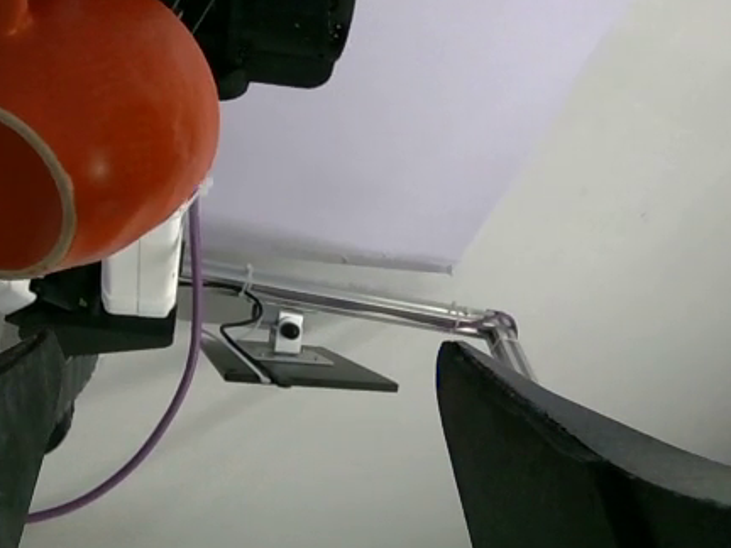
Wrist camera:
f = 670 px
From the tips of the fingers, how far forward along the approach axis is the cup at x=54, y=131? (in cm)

Still 1.2 cm.

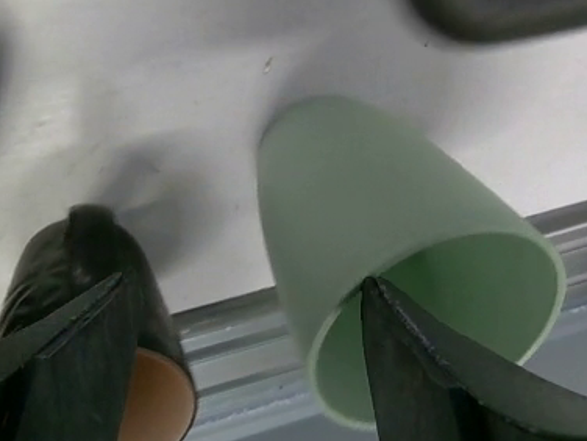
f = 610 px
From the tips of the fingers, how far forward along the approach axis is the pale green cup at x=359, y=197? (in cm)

Still 3.1 cm.

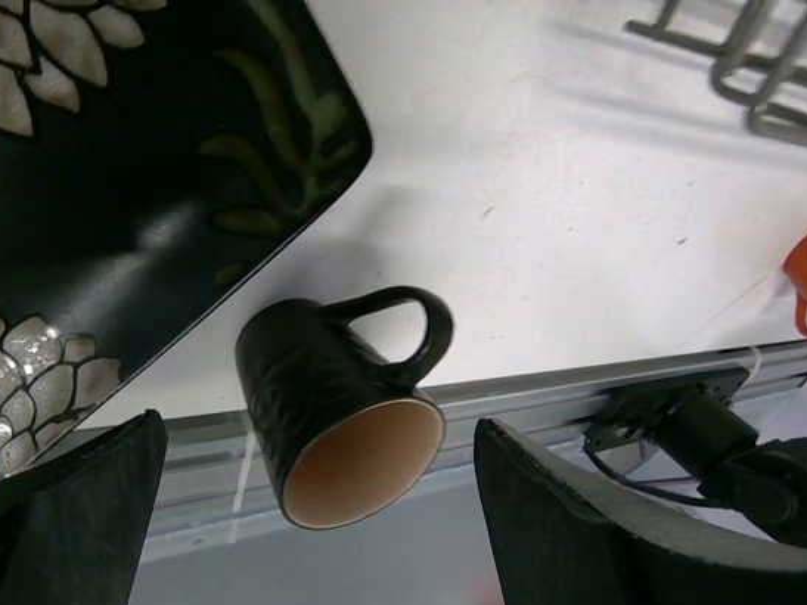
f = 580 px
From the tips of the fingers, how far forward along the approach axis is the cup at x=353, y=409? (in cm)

Still 2.7 cm.

